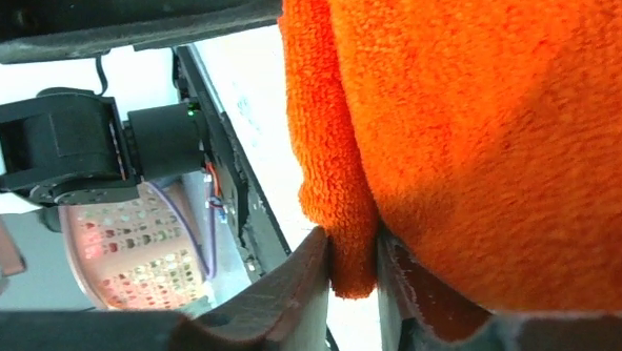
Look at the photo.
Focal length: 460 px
farther from lens, the point at (492, 255) or the point at (348, 338):
the point at (348, 338)
farther from lens, the point at (204, 103) or the point at (121, 18):
the point at (204, 103)
farther from lens, the point at (149, 120) or the point at (2, 182):
the point at (149, 120)
depth of the point at (278, 292):
90 mm
measured distance the point at (348, 338) to the point at (121, 18):
173 mm
